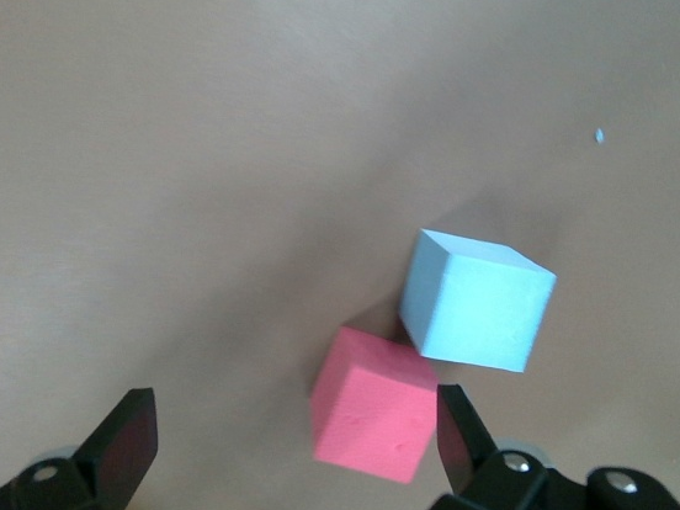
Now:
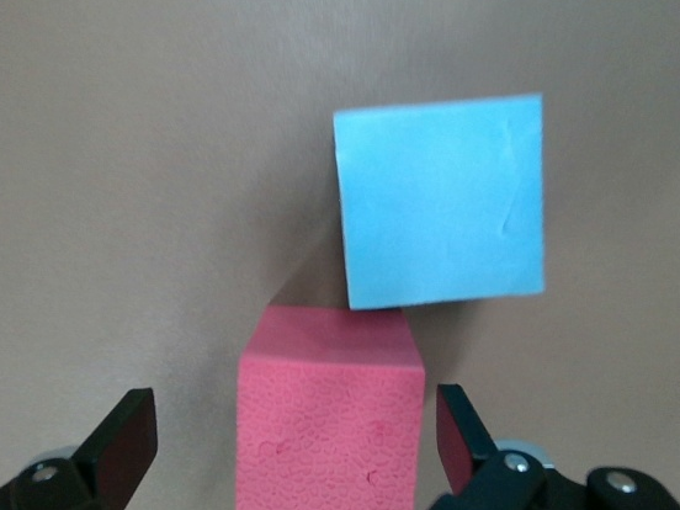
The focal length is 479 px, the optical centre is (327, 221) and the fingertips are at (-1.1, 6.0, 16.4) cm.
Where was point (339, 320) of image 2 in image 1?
[390, 349]
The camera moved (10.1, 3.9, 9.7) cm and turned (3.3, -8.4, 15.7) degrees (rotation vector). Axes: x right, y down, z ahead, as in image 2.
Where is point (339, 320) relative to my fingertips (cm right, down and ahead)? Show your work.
Same point in image 1: (390, 349)
Lens distortion: small
Corrected for the turn = (390, 349) rotated by (-3.3, 8.4, -15.7) degrees = (503, 351)
Disparity in x = 503 − 339 = 164 px
Pixels from centre = 503 − 327 = 176 px
Depth = (focal length × move right − pixels from centre × move ahead) / disparity = (479 × 10.1 − 176 × 9.7) / 164 = (4837.9 − 1707.2) / 164 = 3130.7 / 164 = 19.1 cm
Right of the camera = (x − centre x) × depth / focal length = (339 − 327) × 19.1 / 479 = 0.5 cm
Down from the camera = (y − centre y) × depth / focal length = (320 − 221) × 19.1 / 479 = 3.9 cm
From the fingertips = (right, down, depth) − fingertips = (0.5, 3.9, 19.1) − (-1.1, 6.0, 16.4) = (1.6, -2.1, 2.7) cm
Would closing now pinch that exact spot? no
